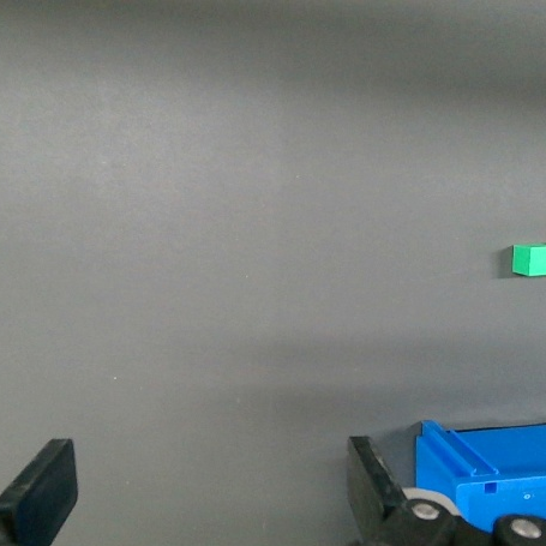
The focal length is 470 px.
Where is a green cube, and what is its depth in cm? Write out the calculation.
Location: (533, 258)
Opposite edges: (535, 244), (535, 275)
Span in the image = 275 - 244 = 31 px
Actual span ≈ 3.8 cm
Distance = focal length × actual span / span in the image = 470 × 3.8 / 31 = 57.6 cm
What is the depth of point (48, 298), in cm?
57.6
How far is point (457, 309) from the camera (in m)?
0.603
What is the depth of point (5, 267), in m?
0.568
